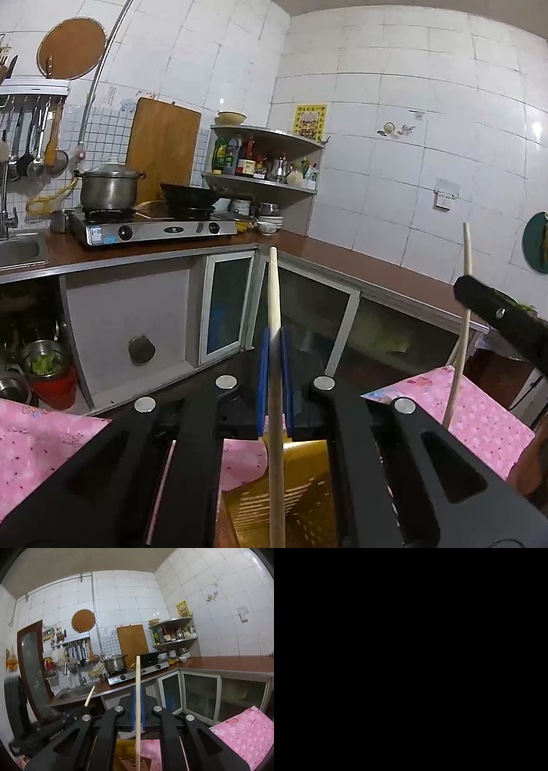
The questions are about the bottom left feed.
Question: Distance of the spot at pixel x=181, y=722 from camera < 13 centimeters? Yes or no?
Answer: yes

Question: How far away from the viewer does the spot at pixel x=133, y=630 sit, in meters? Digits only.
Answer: 1.574

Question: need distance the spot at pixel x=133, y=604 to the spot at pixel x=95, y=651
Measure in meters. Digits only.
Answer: 0.994

